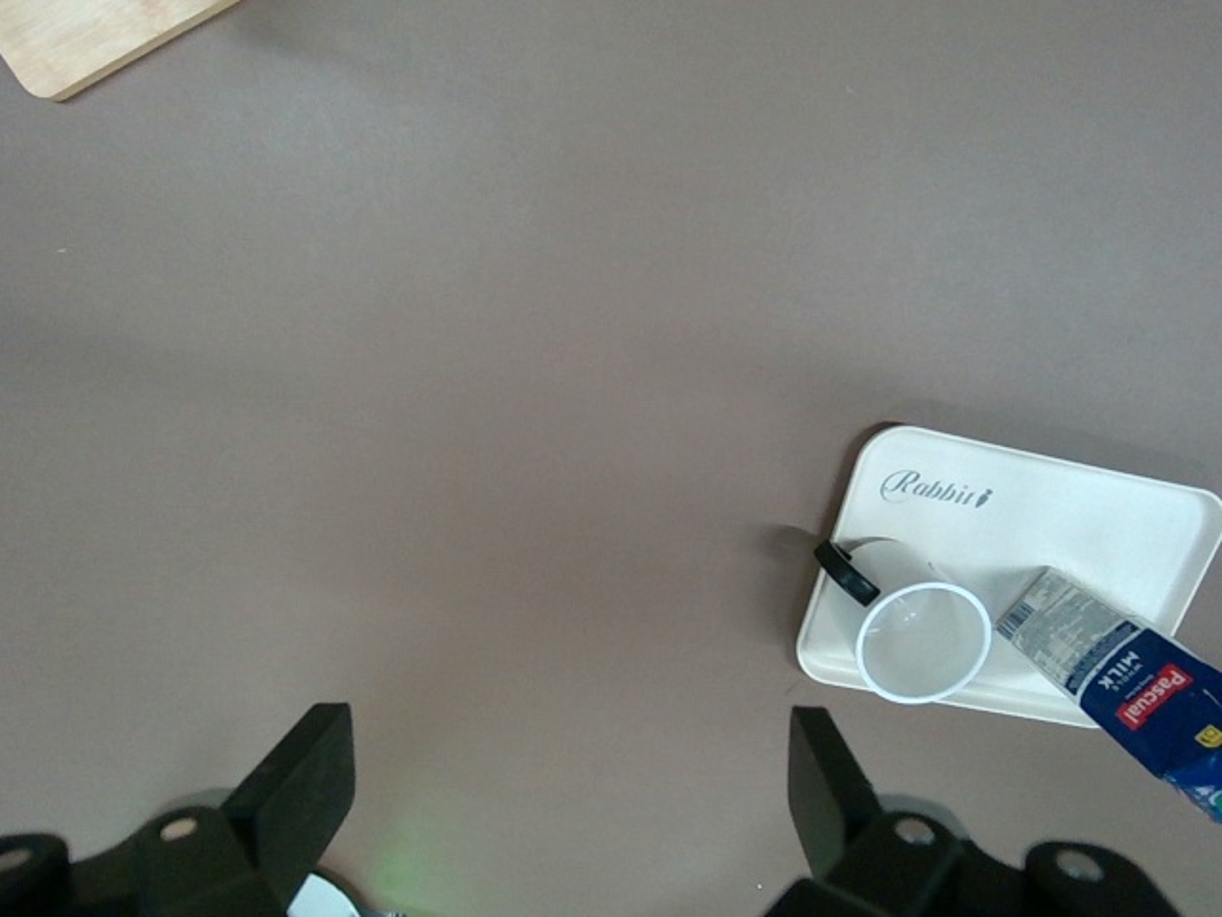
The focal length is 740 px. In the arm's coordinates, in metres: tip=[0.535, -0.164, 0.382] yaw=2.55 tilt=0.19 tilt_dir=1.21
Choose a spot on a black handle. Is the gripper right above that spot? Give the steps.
Black handle: pixel (833, 558)
Spot straight below the gripper: (578, 410)
Gap right in the picture ≈ 0.176 m
Gap up in the picture ≈ -0.102 m
Picture right, in the arm's axes = (cos(yaw), sin(yaw)) = (cos(2.55), sin(2.55)) = (-0.830, 0.558)
Picture up, in the arm's axes = (-sin(yaw), cos(yaw)) = (-0.558, -0.830)
Move = gap right × picture right + gap up × picture up = 0.176 × (-0.830, 0.558) + (-0.102) × (-0.558, -0.830) = (-0.089, 0.183) m
Goal = tip + move = (0.535, -0.164) + (-0.089, 0.183) = (0.446, 0.019) m
Length of the move = √((-0.089)² + 0.183²) = 0.203 m
Lined up (within 0.02 m)? 0.203 ≥ 0.02, so no
